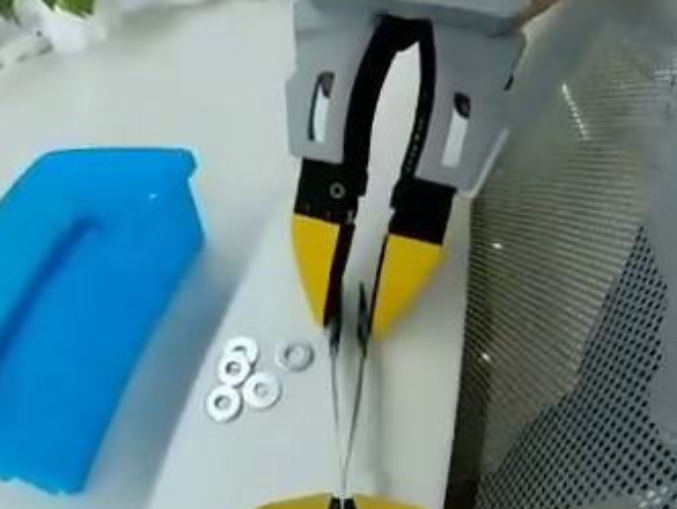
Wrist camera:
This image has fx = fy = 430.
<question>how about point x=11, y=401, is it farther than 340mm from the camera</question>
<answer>No.</answer>
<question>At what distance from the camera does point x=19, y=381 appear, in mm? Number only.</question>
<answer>173</answer>
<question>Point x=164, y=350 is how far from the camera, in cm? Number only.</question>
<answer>18.9</answer>
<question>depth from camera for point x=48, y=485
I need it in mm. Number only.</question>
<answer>120</answer>
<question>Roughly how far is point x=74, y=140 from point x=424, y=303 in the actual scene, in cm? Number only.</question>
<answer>34.6</answer>
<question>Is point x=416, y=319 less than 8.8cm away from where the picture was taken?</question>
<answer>No.</answer>
